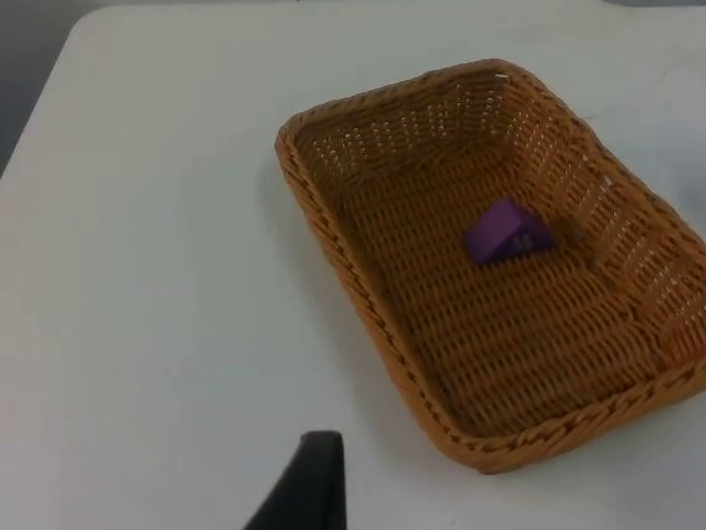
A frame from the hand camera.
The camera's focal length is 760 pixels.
Check which of point (x=441, y=98) and point (x=444, y=464) is farther from the camera.
point (x=441, y=98)

What's the depth to point (x=316, y=283)? Report lengths in cm. Digits only.
52.7

Need depth of point (x=680, y=458) from the camera. Report lengths in cm. Digits only.
42.5

Under 100 cm from the camera, point (x=674, y=177)? Yes or no?
Yes.

